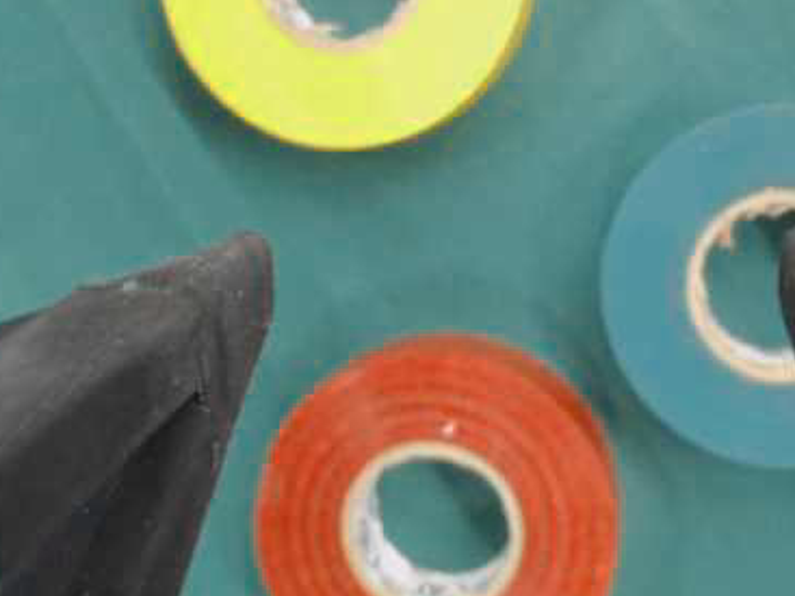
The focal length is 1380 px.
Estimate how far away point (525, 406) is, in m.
0.276
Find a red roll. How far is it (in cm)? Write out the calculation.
Location: (466, 399)
Endpoints: (256, 507), (618, 507)
Apparent size = 618 - 256 = 362 px
Actual size ≈ 7.5 cm
Distance from the camera = focal length · actual size / apparent size = 1380 · 7.5 / 362 = 28.6 cm
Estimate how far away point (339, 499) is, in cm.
28.3
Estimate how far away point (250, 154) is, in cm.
29.9
